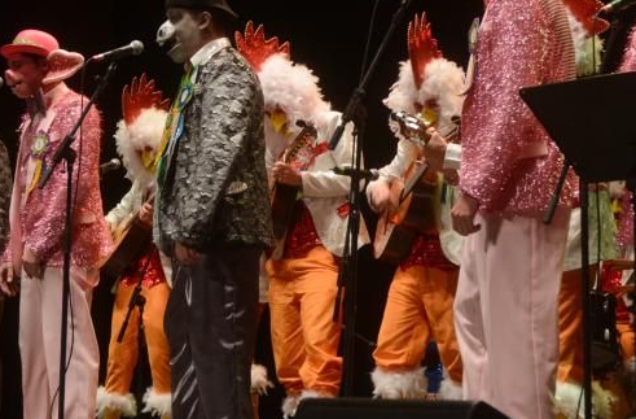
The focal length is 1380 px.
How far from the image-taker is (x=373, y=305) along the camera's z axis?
28.1 feet

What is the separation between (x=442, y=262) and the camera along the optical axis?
683 centimetres

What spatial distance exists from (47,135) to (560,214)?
2.84m

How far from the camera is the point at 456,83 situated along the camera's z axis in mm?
6839

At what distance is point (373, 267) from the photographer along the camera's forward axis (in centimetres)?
851

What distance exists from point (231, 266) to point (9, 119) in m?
4.40

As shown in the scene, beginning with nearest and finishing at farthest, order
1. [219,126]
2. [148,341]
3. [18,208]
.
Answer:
[219,126] → [18,208] → [148,341]

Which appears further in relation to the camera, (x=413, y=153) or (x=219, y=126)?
(x=413, y=153)

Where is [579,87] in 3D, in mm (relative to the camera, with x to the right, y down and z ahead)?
(701, -326, 3662)

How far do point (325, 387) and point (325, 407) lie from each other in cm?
383

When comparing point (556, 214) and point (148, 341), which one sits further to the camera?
point (148, 341)

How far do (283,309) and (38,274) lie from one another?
4.95ft

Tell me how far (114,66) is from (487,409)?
317 cm

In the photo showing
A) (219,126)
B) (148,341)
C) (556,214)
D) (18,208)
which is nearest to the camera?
(556,214)

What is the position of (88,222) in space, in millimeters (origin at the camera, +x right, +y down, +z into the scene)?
(-1037, 57, 6321)

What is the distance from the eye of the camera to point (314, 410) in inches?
123

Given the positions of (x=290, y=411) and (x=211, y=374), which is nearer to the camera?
(x=211, y=374)

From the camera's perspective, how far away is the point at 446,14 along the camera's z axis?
7903 millimetres

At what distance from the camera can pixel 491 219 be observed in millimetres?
4505

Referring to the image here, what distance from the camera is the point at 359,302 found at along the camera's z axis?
850cm

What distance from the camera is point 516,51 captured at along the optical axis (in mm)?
4485

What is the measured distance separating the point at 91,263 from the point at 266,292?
1458 mm

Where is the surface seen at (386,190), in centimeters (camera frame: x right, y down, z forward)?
(34, -10, 677)
